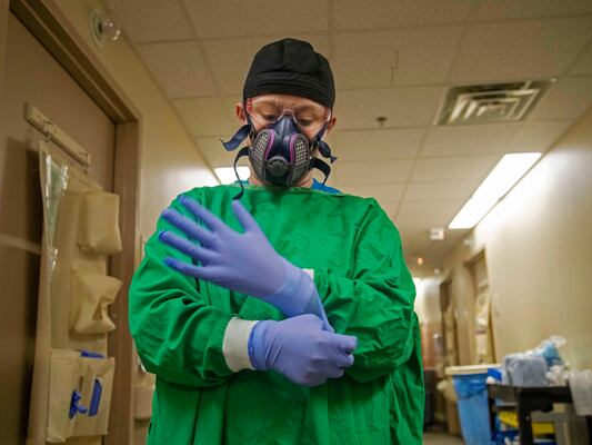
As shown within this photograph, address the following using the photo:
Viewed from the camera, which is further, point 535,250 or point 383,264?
point 535,250

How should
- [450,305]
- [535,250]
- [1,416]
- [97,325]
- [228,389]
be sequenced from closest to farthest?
[228,389]
[1,416]
[97,325]
[535,250]
[450,305]

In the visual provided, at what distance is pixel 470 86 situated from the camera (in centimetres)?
344

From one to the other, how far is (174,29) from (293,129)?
78.6 inches

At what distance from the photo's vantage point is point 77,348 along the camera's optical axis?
216 centimetres

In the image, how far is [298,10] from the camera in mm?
2686

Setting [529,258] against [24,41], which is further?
[529,258]

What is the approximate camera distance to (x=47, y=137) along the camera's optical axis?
2.14 m

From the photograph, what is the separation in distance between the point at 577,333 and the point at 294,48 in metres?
3.90

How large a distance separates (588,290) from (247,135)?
143 inches

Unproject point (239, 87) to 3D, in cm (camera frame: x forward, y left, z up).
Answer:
(335, 33, 78)

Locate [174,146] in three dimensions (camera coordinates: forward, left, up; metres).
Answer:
(3.67, 0.77, 0.48)

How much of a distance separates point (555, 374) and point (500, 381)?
0.61m

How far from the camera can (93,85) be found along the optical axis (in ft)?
8.39

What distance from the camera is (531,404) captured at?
12.1 feet

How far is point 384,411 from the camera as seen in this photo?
0.93 metres

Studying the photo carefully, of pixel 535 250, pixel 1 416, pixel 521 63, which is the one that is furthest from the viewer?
pixel 535 250

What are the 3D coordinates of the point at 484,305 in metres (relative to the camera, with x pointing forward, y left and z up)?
(6.92, -2.23, -0.98)

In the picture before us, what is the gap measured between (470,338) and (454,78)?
519 cm

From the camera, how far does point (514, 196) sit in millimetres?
5503

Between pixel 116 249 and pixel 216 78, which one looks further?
pixel 216 78

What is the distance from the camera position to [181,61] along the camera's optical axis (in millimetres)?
3072

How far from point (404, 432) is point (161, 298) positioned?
0.45 m
